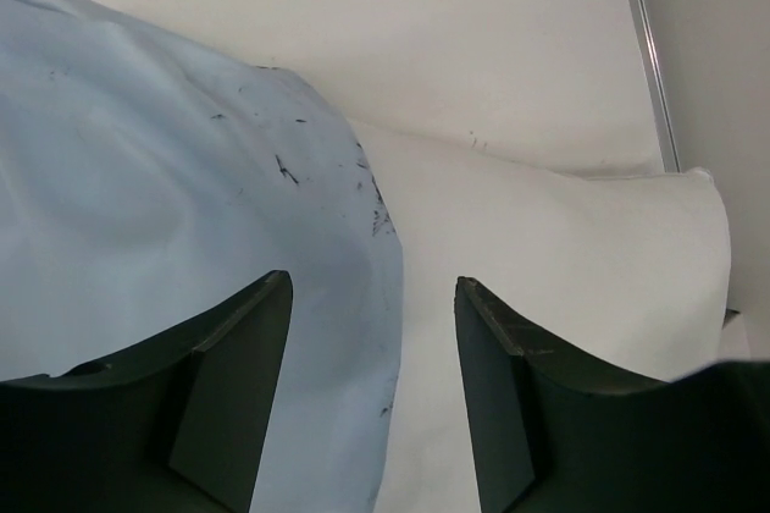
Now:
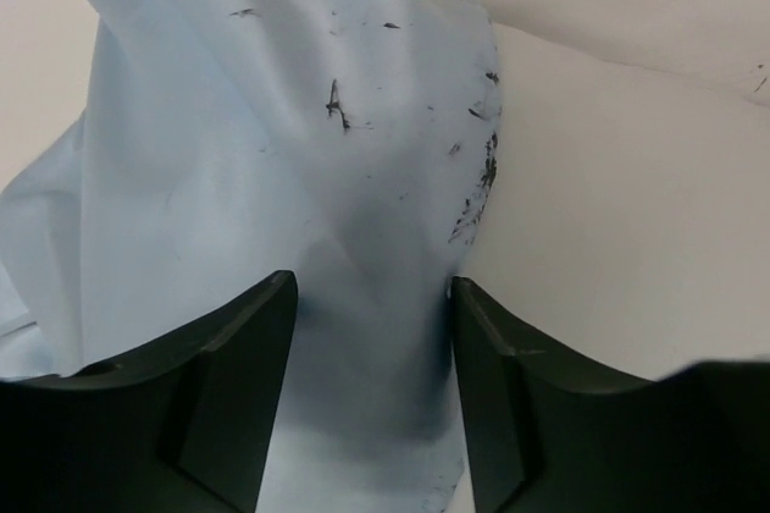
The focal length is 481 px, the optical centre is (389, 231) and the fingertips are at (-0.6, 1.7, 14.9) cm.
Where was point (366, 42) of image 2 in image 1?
[288, 131]
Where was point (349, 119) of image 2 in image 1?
[296, 177]
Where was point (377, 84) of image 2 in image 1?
[305, 156]
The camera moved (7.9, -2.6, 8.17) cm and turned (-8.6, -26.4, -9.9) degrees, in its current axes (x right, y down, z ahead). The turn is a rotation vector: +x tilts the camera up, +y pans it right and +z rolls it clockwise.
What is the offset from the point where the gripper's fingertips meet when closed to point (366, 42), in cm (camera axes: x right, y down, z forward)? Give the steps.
In image 1: (288, 131)
Lens distortion: small
Without the rotation = (288, 131) rotated by (8.6, 26.4, 9.9) degrees = (541, 52)
Shift in x = 541 - 366 = 175 px
Pixels from centre = 541 - 389 = 152 px
Depth = (focal length · move right - pixels from centre · move ahead) / shift = (481 · 7.9 - 152 · 8.17) / 175 = (3799.9 - 1241.84) / 175 = 2558.06 / 175 = 14.6 cm
Right of the camera = (x - centre x) · depth / focal length = (366 - 389) · 14.6 / 481 = -0.7 cm
Down from the camera = (y - centre y) · depth / focal length = (42 - 231) · 14.6 / 481 = -5.7 cm
From the fingertips = (right, down, depth) - fingertips = (-0.7, -5.7, 14.6) - (-0.6, 1.7, 14.9) = (-0.1, -7.4, -0.3) cm
If I closed now, would that point be between the fingertips? no
